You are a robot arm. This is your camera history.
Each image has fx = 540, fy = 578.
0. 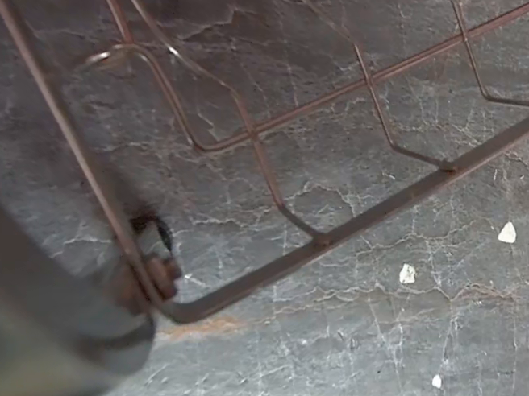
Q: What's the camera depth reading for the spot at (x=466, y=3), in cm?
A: About 20.1 centimetres
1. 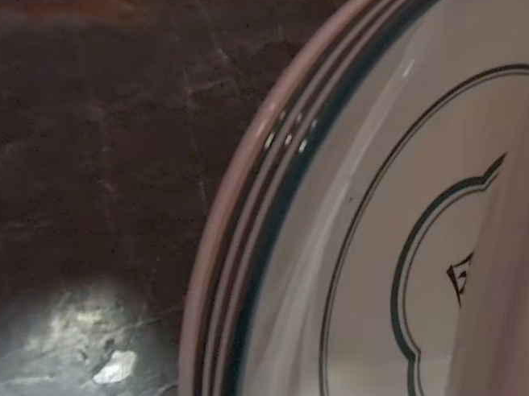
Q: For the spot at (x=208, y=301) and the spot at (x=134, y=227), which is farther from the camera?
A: The spot at (x=134, y=227)
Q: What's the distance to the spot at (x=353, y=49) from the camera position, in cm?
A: About 10.8 centimetres
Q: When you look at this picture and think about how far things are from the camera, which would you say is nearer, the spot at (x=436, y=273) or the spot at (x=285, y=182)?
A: The spot at (x=285, y=182)
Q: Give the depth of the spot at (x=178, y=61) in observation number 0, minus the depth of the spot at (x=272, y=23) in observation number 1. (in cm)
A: 4.7 centimetres
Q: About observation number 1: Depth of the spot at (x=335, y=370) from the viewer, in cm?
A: About 13.7 centimetres
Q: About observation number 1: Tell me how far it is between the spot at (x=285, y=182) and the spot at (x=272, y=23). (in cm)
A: About 5.3 centimetres
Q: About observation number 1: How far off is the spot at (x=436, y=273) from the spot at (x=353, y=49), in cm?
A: About 6.9 centimetres
